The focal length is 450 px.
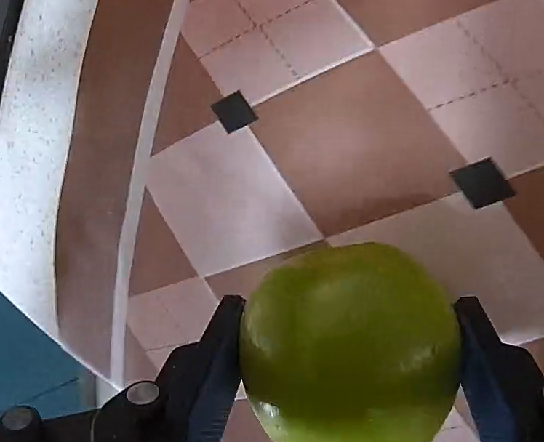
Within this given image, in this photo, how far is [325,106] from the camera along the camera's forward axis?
13.5cm

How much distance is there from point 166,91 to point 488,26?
0.382ft

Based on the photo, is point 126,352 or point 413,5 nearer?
point 413,5

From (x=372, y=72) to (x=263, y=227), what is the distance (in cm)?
6.1

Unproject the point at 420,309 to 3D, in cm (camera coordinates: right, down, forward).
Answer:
(3.2, 2.0, 9.3)

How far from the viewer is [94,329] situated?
20.2 centimetres

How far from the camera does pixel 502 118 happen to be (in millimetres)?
111

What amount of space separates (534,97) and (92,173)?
17.5 cm

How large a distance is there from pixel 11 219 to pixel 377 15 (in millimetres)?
224

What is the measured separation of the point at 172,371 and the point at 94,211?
12.1 centimetres

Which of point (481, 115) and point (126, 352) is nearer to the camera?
point (481, 115)

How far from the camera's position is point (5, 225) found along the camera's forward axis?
9.35 inches

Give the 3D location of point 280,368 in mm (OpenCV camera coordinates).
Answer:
(1, 32, 95)

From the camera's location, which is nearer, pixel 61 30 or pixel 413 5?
pixel 413 5

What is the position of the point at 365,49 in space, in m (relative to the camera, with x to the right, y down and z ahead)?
(0.027, -0.052, 0.127)

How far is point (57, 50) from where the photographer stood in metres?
0.198

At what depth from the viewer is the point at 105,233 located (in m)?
0.189

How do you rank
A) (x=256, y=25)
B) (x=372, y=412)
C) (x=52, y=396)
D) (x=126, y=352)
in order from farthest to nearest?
(x=52, y=396), (x=126, y=352), (x=256, y=25), (x=372, y=412)

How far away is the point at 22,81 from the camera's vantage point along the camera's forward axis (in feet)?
0.709

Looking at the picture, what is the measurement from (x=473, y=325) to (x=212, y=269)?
0.315 feet

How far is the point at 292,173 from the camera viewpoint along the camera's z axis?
143mm

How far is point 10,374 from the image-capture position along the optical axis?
3.247 ft

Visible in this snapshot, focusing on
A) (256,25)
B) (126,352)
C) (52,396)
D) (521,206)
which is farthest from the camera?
(52,396)
